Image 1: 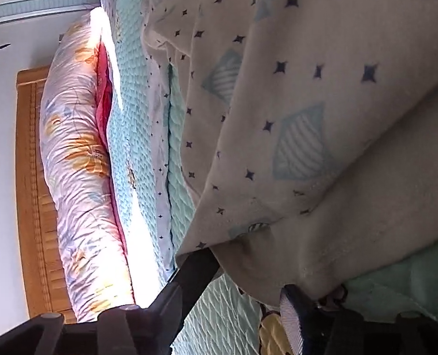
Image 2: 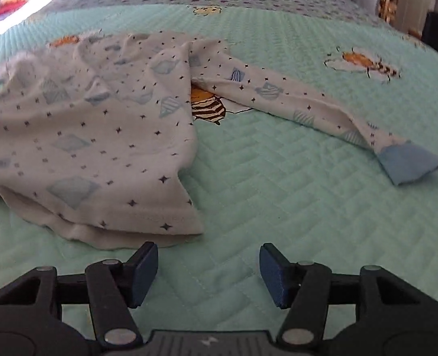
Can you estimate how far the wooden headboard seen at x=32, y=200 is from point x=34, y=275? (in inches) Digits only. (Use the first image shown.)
14.1
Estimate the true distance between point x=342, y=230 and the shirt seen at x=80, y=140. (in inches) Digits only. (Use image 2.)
8.3
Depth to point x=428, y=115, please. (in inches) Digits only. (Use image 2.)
13.0
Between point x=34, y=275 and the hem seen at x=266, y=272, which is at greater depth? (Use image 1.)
point x=34, y=275
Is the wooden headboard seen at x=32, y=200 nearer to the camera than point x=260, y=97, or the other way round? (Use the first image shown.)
point x=260, y=97
